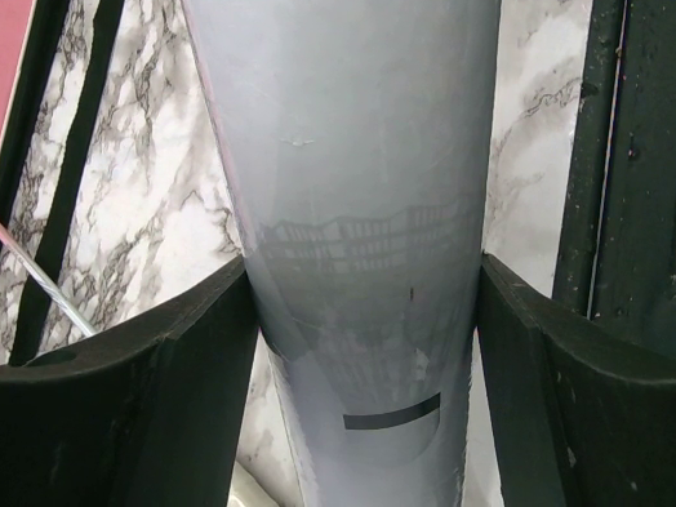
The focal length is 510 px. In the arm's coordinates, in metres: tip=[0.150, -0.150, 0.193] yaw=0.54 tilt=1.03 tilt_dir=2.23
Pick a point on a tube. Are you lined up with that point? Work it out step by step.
Tube: at (343, 4)
Spot straight below the gripper: (370, 267)
Gap right in the picture ≈ 0.013 m, after correcting for the viewing angle (in raw pixels, the point is left of the landing spot)
Gap up in the picture ≈ 0.040 m
Picture right, in the arm's axes = (cos(yaw), sin(yaw)) = (cos(0.54), sin(0.54)) = (0.858, 0.514)
Picture up, in the arm's axes = (-sin(yaw), cos(yaw)) = (-0.514, 0.858)
Move = gap right · picture right + gap up · picture up = 0.013 · (0.858, 0.514) + 0.040 · (-0.514, 0.858) = (-0.009, 0.041) m
New position = tip + move = (0.150, -0.150) + (-0.009, 0.041) = (0.141, -0.109) m
Length of the move = √((-0.009)² + 0.041²) = 0.042 m
Lined up (within 0.02 m)? 0.042 ≥ 0.02, so no
